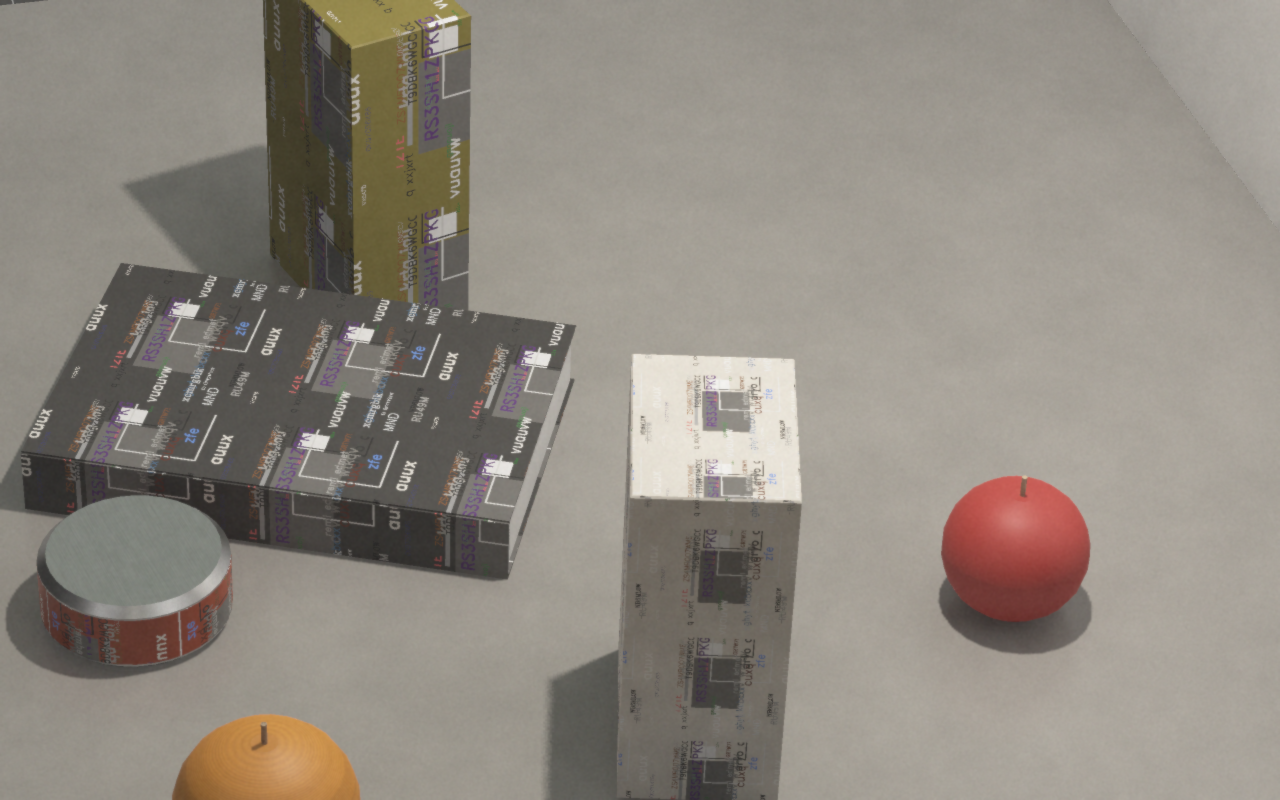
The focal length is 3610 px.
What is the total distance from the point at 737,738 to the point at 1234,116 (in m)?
0.582

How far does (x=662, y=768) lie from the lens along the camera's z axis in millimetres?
1515

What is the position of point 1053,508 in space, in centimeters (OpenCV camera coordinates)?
(18.3, 4.8, 160.0)

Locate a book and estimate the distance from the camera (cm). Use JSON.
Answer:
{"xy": [308, 417], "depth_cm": 167.5}

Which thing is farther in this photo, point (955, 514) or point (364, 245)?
point (364, 245)

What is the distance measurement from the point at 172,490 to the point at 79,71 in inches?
15.98

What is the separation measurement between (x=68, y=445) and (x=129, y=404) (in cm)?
4.0

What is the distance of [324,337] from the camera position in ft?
5.664

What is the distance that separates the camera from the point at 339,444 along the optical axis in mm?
1660

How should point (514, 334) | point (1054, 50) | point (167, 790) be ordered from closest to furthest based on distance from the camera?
1. point (167, 790)
2. point (514, 334)
3. point (1054, 50)

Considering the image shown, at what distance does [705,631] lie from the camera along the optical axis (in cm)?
147.0

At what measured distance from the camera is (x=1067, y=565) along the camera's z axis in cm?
159.6

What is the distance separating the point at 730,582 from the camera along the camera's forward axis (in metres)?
1.454

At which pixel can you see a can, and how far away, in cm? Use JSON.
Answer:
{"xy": [135, 581], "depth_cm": 157.4}

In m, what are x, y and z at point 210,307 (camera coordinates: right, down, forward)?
(-0.207, -0.045, 1.742)

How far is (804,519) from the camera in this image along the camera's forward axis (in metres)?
1.682

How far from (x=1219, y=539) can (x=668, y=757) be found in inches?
12.59

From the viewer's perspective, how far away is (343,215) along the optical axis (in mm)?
1740

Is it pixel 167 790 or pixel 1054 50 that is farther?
pixel 1054 50
